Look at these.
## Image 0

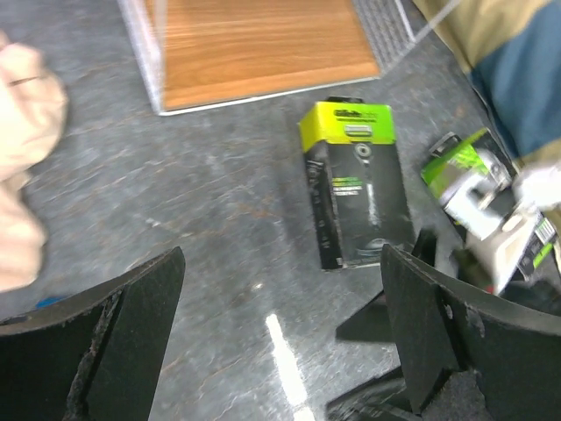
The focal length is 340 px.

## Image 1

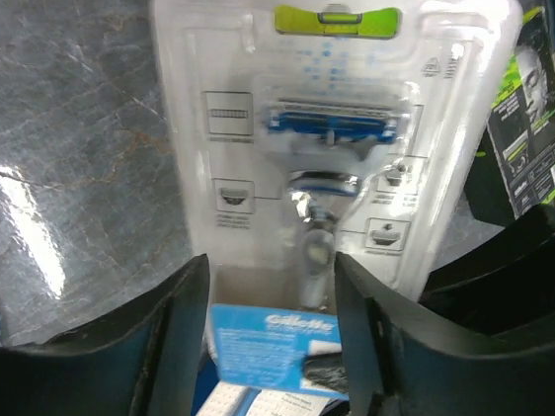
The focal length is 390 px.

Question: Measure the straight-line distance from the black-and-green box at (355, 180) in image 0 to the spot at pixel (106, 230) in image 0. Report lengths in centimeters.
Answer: 25.6 centimetres

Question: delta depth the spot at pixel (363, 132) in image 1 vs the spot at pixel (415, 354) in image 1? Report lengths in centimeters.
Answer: 5.8 centimetres

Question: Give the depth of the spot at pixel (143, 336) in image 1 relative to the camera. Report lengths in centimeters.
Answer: 7.6 centimetres

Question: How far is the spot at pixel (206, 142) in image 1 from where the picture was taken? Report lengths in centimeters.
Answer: 13.0 centimetres

